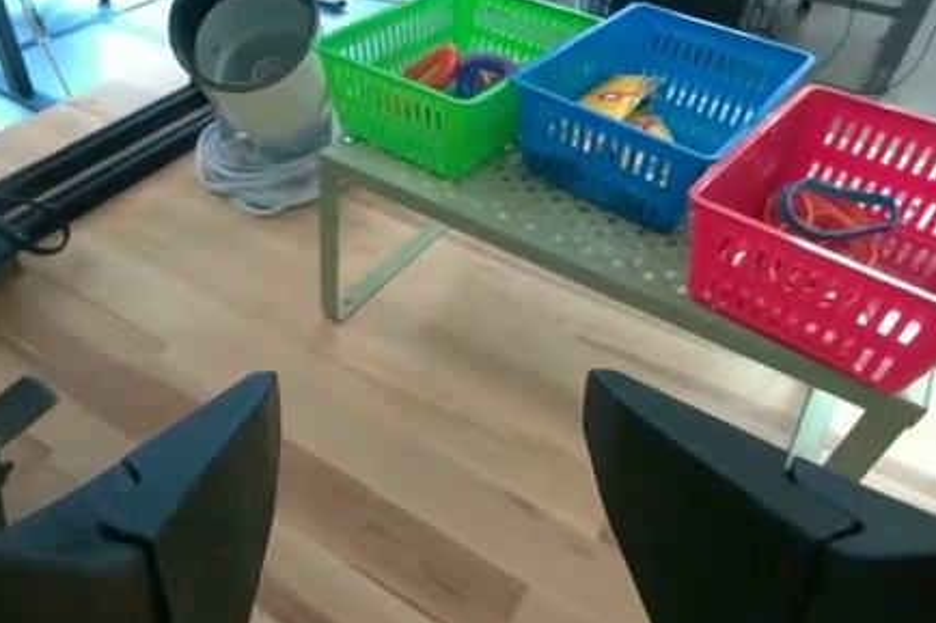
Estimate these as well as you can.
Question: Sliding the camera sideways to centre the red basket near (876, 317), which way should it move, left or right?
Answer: right

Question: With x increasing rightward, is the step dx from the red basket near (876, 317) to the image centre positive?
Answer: no

